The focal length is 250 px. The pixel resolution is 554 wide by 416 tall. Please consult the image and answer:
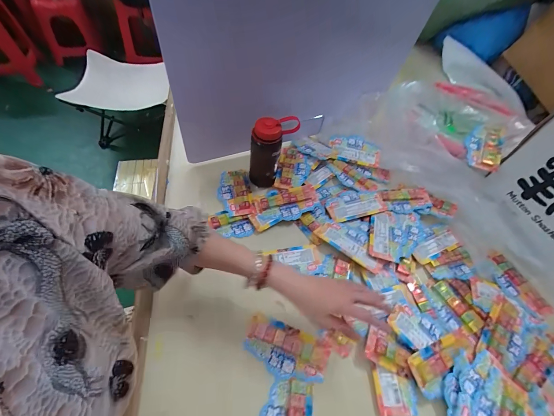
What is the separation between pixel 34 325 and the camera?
18.8 centimetres

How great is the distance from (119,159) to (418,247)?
1.629 m

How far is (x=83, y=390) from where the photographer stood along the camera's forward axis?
8.40 inches

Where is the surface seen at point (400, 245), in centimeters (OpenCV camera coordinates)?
(26.8, 8.0, 54.8)

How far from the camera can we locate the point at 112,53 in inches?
79.71

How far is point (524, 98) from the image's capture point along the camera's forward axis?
0.937 metres

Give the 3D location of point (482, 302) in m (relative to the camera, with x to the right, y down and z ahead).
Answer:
(0.411, 0.189, 0.506)

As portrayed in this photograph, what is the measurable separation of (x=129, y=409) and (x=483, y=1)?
165.8cm

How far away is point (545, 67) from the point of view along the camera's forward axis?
0.905m

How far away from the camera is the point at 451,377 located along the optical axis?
16.54 inches

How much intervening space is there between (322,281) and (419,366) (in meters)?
0.232

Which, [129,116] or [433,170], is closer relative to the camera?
[433,170]

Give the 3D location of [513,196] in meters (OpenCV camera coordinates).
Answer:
(0.523, -0.025, 0.560)

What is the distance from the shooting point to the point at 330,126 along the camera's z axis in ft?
2.426

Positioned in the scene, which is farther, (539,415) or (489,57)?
(489,57)

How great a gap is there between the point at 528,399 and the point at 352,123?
0.677 m

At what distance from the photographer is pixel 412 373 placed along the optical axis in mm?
423

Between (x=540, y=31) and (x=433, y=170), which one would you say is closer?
(x=433, y=170)

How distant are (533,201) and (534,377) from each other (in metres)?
0.333

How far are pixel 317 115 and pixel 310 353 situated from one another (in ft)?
1.824

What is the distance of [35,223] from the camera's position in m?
0.196

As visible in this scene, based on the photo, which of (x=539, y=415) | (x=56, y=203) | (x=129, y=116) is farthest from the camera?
(x=129, y=116)

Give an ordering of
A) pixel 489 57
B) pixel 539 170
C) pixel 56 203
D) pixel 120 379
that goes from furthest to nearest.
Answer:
pixel 489 57 → pixel 539 170 → pixel 120 379 → pixel 56 203
